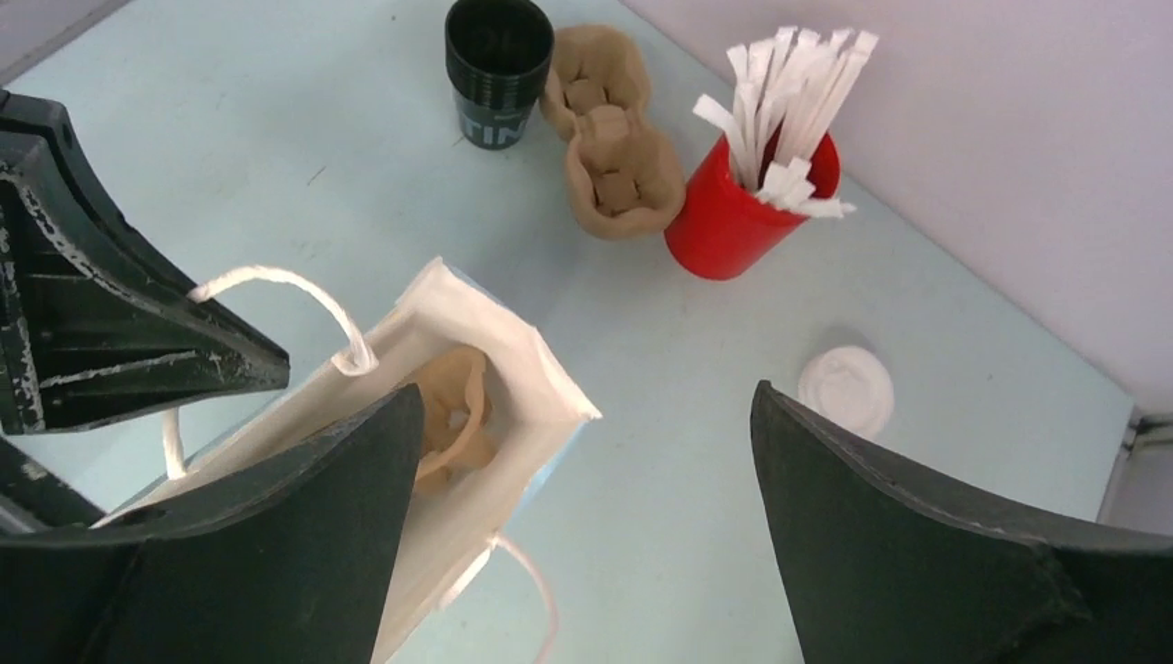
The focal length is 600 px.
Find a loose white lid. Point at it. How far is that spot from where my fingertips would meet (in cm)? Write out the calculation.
Where the fingertips would meet: pixel (585, 400), depth ~ 14.9 cm
Loose white lid: pixel (845, 390), depth ~ 58.7 cm
Ahead = object depth - fingertip depth = 58.7 - 14.9 = 43.8 cm
Right of the fingertips ~ 25.2 cm
Down from the fingertips ~ 4.1 cm
Total distance = sqrt(ahead**2 + right**2 + down**2) = sqrt(43.8**2 + 25.2**2 + 4.1**2) = 50.7 cm
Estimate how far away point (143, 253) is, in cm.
20.6
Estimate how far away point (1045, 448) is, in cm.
65.1
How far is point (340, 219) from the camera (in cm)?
54.9
